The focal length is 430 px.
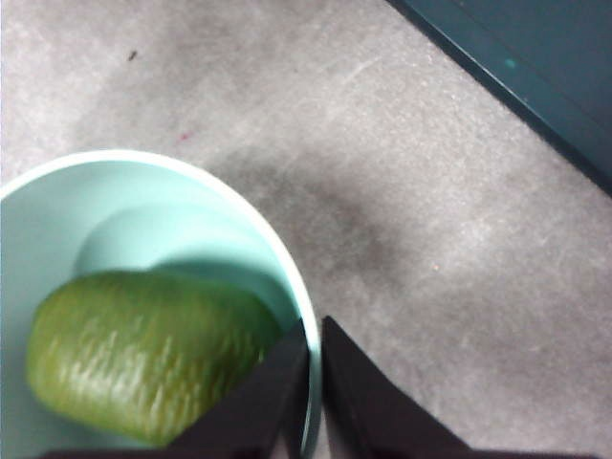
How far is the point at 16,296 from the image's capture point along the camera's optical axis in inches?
5.27

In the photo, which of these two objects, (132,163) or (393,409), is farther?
(132,163)

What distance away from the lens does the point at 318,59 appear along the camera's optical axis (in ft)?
0.537

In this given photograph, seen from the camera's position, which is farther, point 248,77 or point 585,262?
point 248,77

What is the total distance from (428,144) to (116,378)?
0.120 m

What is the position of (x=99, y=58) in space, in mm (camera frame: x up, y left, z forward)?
(73, 91, 185)

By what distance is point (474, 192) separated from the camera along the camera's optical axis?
148 millimetres

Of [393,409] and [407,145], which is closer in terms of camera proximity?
[393,409]

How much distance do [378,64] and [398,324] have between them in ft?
0.310

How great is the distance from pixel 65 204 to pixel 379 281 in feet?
0.339

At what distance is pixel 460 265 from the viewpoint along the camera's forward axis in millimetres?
148

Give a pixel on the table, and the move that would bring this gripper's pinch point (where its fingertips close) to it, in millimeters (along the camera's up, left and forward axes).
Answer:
(430,191), offset (42, -40, 28)

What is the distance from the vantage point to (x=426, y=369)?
0.148 meters

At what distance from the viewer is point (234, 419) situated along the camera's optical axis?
74mm

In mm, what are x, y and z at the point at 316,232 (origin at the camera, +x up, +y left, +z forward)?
(-2, -1, 160)

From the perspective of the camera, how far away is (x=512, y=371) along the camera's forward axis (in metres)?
0.142

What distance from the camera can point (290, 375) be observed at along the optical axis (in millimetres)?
89

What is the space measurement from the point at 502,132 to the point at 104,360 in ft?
0.454
